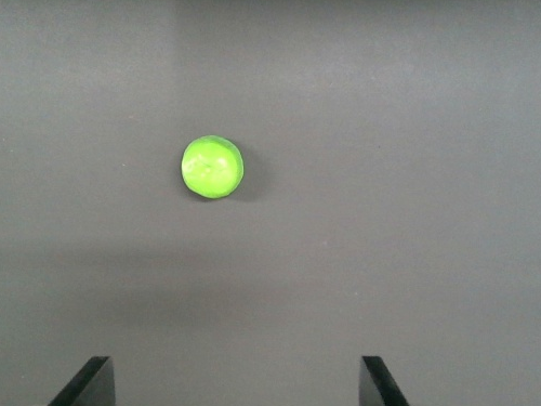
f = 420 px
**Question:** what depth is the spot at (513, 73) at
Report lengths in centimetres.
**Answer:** Around 54.0 centimetres.

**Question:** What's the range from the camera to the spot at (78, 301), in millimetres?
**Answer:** 591 millimetres or so.

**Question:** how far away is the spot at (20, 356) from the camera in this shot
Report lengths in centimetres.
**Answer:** 60.5 centimetres, roughly.

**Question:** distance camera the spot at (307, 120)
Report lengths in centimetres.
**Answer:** 54.9 centimetres, roughly.

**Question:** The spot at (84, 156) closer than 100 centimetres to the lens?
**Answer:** yes

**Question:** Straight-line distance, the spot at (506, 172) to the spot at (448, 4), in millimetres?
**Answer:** Roughly 225 millimetres.

